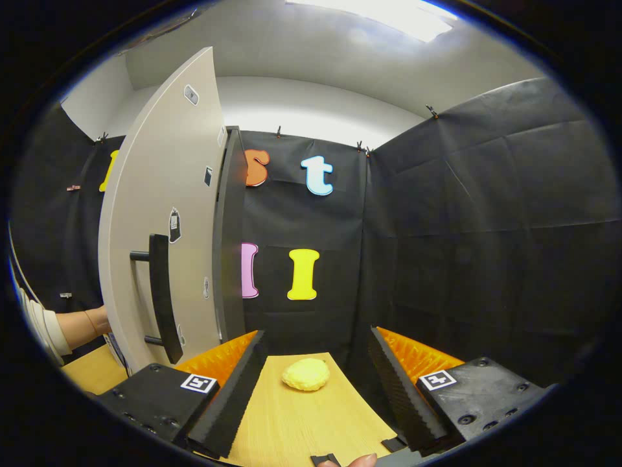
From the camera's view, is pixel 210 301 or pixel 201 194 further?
pixel 210 301

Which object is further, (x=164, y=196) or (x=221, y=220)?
(x=221, y=220)

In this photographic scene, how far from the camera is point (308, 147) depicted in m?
1.17

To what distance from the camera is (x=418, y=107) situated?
1891 mm

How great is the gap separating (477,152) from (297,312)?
47.47 inches

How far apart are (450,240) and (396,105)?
7.649ft

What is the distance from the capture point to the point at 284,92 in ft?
4.81

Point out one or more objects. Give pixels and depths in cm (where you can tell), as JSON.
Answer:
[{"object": "wooden desk", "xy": [302, 428]}, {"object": "cabinet door", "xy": [166, 214], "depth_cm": 21.3}, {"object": "pale sleeve", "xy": [46, 328]}]

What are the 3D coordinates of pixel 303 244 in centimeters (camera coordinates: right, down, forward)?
(-4.0, 7.0, 111.6)

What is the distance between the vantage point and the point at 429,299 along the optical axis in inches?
27.27

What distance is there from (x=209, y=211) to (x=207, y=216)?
0.050 feet

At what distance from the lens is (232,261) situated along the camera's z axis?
1.903 ft

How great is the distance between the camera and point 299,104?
1.47 m

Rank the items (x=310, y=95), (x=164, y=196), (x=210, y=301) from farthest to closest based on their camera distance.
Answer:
1. (x=310, y=95)
2. (x=210, y=301)
3. (x=164, y=196)

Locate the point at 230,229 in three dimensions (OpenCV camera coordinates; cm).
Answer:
(-22.8, -1.4, 55.9)

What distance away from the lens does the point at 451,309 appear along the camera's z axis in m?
0.57

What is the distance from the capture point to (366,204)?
1233 mm

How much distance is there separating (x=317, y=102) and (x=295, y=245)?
1.50 meters
